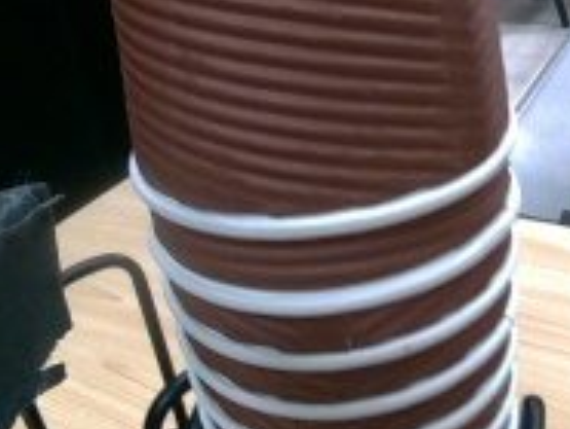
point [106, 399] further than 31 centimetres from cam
Yep
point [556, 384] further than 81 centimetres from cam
Nope
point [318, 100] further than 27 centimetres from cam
Nope
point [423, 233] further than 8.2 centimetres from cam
Yep
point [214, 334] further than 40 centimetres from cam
Nope
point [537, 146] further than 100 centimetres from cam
Yep
